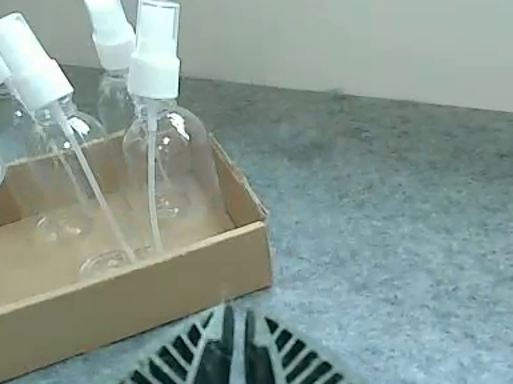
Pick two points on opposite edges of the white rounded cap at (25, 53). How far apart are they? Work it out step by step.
Actual size ≈ 4.2 cm
Endpoints: (7, 16), (50, 103)
Size in pixels = √((50 - 7)² + (103 - 16)²) = 97 px
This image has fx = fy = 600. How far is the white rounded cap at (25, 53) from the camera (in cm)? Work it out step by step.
Depth = focal length · actual size / size in pixels = 600 · 4.2 / 97 = 26.0 cm
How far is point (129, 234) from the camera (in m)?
0.365
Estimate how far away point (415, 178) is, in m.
0.380
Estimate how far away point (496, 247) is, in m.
0.315
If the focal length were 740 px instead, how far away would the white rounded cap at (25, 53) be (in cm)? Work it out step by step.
Depth = focal length · actual size / size in pixels = 740 · 4.2 / 97 = 32.0 cm
